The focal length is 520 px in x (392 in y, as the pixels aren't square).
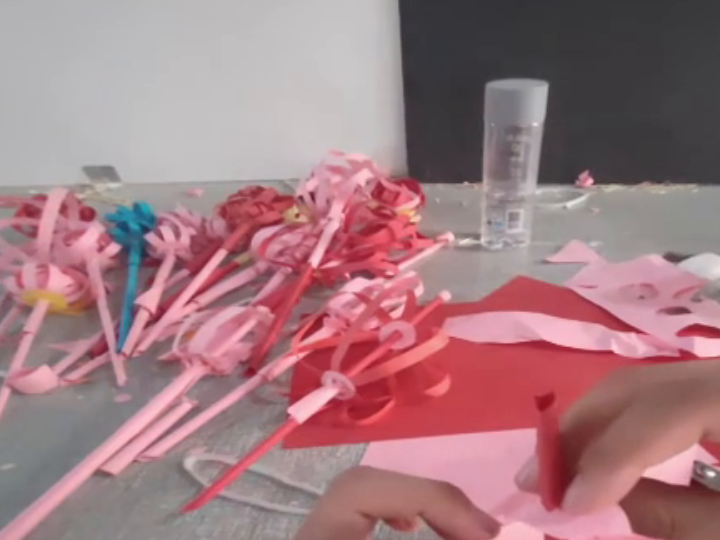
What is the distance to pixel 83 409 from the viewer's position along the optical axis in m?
0.437

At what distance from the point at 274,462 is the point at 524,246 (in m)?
0.435

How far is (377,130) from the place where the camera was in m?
0.850

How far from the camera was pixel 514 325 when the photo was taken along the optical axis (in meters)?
0.465

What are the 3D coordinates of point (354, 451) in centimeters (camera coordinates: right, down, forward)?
(-0.6, 16.4, 34.5)

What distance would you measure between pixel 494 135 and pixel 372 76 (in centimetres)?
33.4

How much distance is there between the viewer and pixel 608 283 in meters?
0.523

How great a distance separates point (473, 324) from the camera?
0.475 meters

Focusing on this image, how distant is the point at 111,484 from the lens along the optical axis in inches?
13.56

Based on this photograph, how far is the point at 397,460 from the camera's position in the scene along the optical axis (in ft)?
1.073

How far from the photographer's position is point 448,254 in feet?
2.170

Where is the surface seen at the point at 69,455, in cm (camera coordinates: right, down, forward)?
(-21.2, 17.8, 38.6)

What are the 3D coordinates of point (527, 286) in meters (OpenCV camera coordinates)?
(0.173, 0.019, 0.540)

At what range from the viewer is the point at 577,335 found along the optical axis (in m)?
0.436
